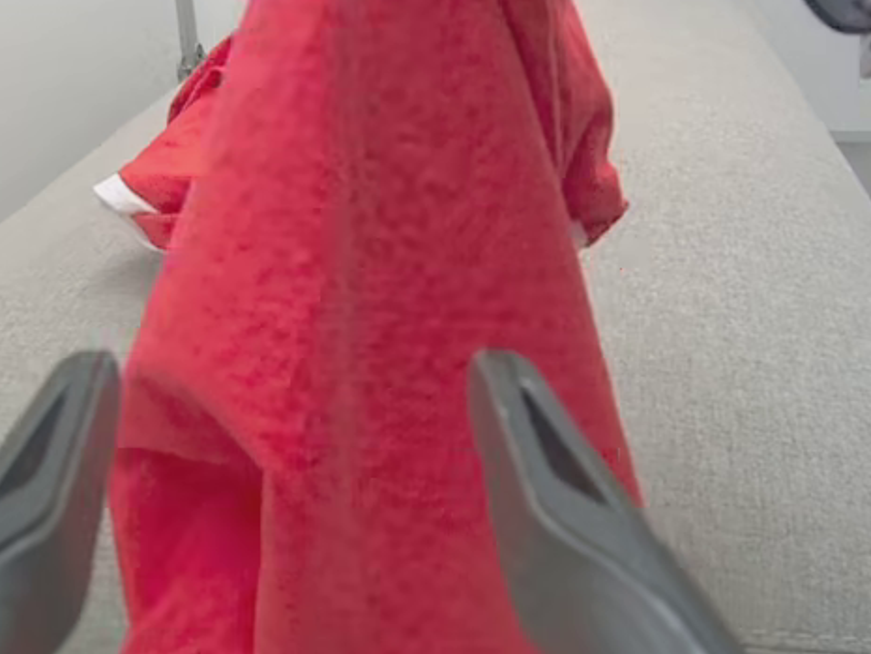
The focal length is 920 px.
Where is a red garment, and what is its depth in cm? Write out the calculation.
Location: (399, 143)
Edges: (148, 308), (590, 317)
Size in the image = √((590 - 148)² + (317 - 308)²) = 442 px
True size ≈ 8.2 cm
Depth = focal length × true size / size in the image = 920 × 8.2 / 442 = 17.1 cm
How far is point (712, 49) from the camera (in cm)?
75.1
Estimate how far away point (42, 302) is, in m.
0.45
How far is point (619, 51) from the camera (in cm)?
73.2
